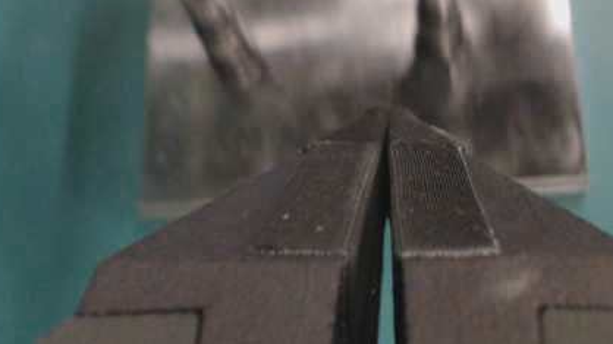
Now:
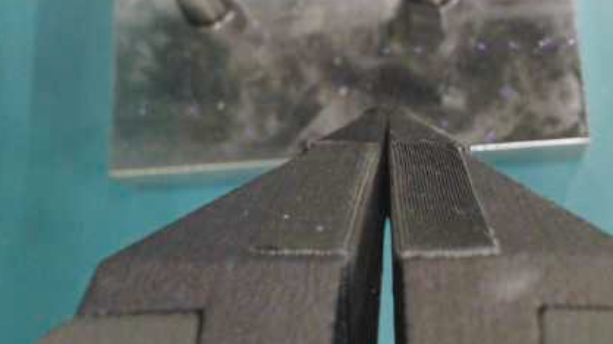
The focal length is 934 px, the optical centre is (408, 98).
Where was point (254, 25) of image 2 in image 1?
[277, 79]
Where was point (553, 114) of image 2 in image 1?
[554, 160]
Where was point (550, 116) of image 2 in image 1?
[552, 161]
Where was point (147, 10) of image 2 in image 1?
[179, 67]
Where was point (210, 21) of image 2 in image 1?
[237, 75]
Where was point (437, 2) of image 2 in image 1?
[447, 55]
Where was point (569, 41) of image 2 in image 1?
[569, 91]
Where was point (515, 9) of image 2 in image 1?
[519, 63]
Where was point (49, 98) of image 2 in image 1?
[82, 148]
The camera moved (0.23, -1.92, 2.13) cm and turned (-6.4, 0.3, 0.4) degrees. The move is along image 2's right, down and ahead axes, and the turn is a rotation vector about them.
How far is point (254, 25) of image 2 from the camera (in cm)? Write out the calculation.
In image 1: (277, 79)
Lens distortion: small
With the camera's turn undone = (277, 79) rotated by (6.4, -0.3, -0.4) degrees = (270, -25)
Disparity in y = -25 - 25 = -50 px
Pixels from centre = -25 - 98 = -123 px
Depth = (focal length × move down - pixels from centre × move ahead) / disparity = (934 × (-1.92) - (-123) × 2.13) / (-50) = (-1793.28 - (-261.99)) / (-50) = -1531.29 / (-50) = 30.6 cm
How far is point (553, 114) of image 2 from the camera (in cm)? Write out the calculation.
In image 1: (554, 160)
Lens distortion: small
With the camera's turn undone = (554, 160) rotated by (6.4, -0.3, -0.4) degrees = (549, 55)
Disparity in y = 55 - 114 = -59 px
Pixels from centre = 55 - 98 = -43 px
Depth = (focal length × move down - pixels from centre × move ahead) / disparity = (934 × (-1.92) - (-43) × 2.13) / (-59) = (-1793.28 - (-91.59)) / (-59) = -1701.69 / (-59) = 28.8 cm
